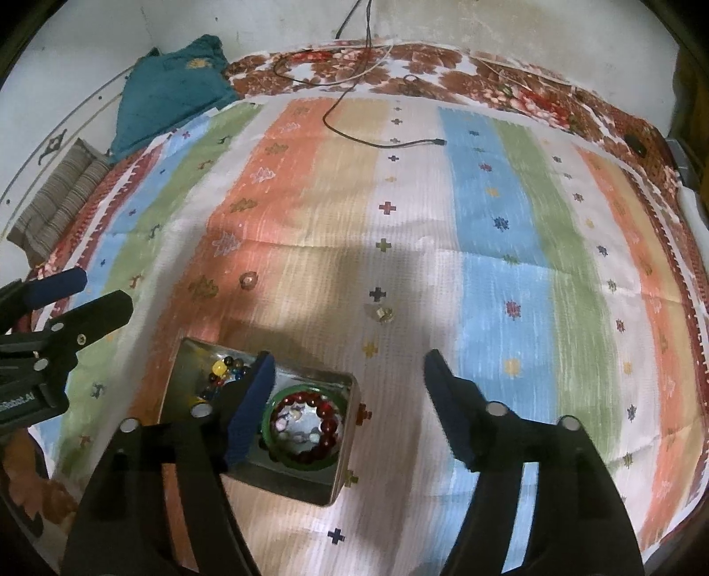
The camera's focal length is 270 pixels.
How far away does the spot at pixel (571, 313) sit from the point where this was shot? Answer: Around 235 millimeters.
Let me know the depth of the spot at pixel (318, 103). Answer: Around 471 millimeters.
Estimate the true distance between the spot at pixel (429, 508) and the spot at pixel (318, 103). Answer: My estimate is 660 millimeters.
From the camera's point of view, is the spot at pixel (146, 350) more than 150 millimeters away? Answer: yes
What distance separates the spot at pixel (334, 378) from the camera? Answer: Around 178 millimeters.
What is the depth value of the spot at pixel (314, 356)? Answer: Close to 241 millimeters.
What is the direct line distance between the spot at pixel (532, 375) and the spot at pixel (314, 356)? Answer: Looks like 211 millimeters.
